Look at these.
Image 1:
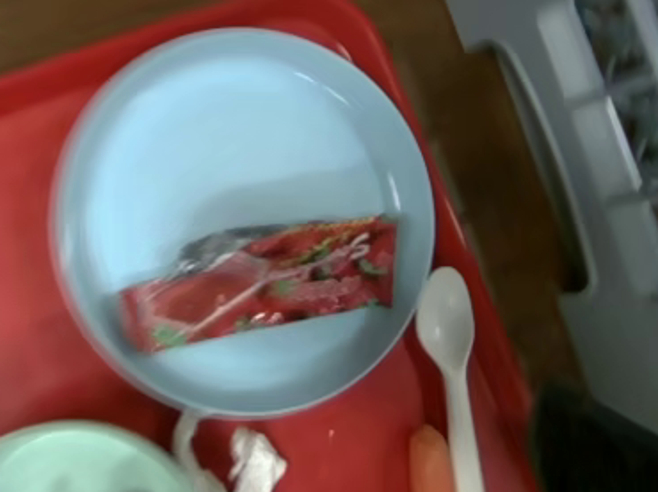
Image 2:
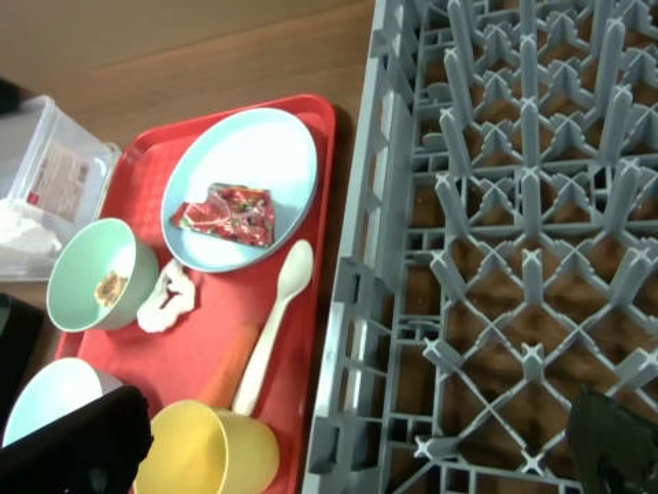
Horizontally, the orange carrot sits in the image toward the left.
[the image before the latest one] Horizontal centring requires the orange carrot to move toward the left.
